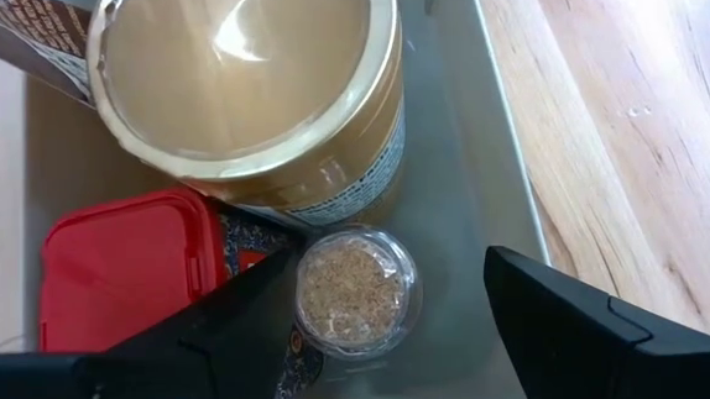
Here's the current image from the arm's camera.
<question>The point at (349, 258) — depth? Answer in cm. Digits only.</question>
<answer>11.4</answer>
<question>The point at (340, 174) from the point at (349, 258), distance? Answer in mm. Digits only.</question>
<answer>37</answer>
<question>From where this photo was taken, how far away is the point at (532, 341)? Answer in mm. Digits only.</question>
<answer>83</answer>
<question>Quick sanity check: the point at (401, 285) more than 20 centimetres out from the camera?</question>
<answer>no</answer>
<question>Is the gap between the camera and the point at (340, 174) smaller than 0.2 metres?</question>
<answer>yes</answer>
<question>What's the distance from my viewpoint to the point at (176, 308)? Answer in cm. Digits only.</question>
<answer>9.2</answer>
